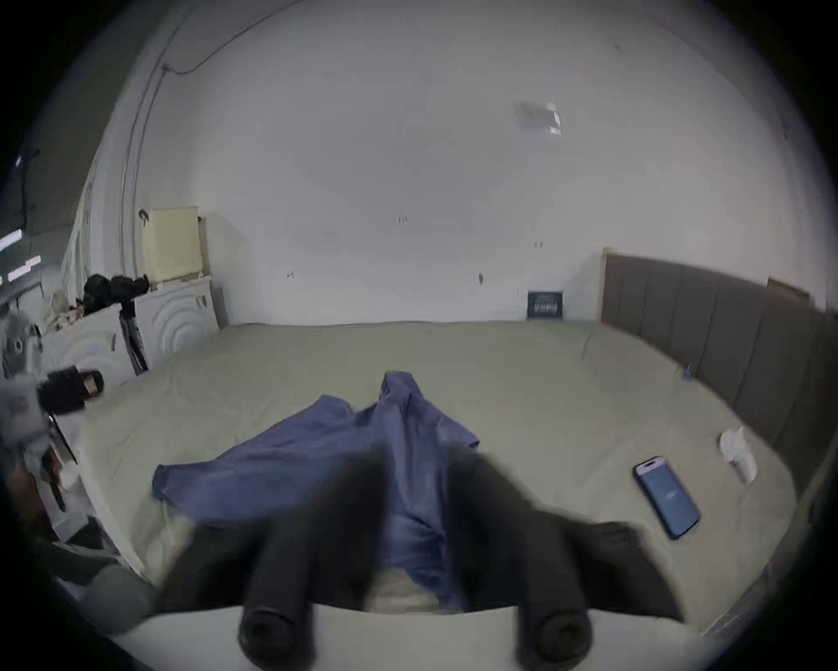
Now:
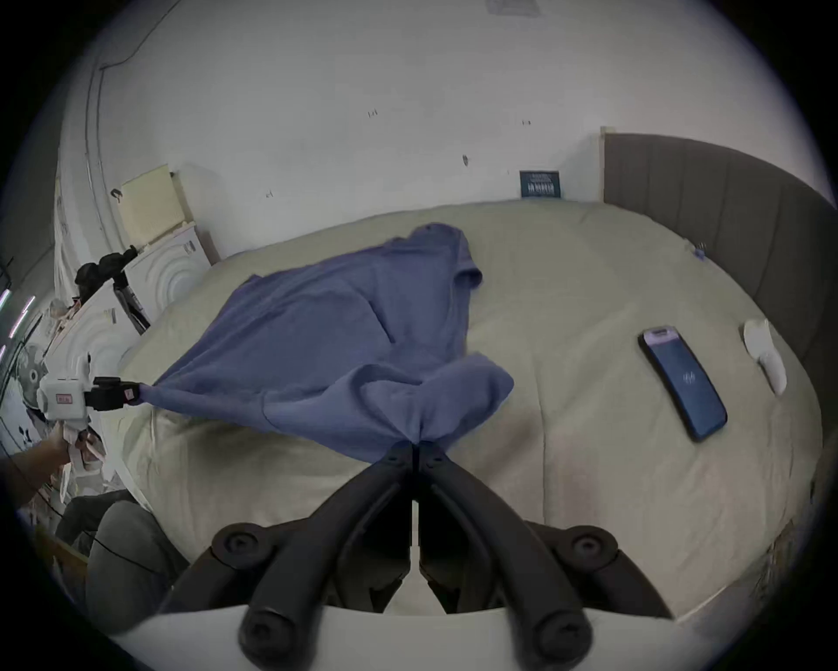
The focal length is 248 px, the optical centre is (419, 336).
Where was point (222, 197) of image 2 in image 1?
[243, 261]
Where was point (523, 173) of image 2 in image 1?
[531, 294]
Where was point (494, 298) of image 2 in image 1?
[521, 443]
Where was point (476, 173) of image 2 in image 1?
[489, 291]
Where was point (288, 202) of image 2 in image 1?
[308, 287]
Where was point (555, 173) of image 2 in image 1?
[559, 294]
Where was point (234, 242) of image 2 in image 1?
[247, 310]
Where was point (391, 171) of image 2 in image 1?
[412, 280]
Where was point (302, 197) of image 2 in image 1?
[322, 286]
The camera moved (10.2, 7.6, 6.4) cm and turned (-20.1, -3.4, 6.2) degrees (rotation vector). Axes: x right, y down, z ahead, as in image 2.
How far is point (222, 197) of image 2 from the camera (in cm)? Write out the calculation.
Same point in image 1: (243, 261)
Lens distortion: too large to triangulate
Estimated depth ≈ 101.6 cm
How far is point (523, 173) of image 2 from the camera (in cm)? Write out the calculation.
Same point in image 1: (531, 294)
Lens distortion: too large to triangulate
Estimated depth ≈ 84.1 cm
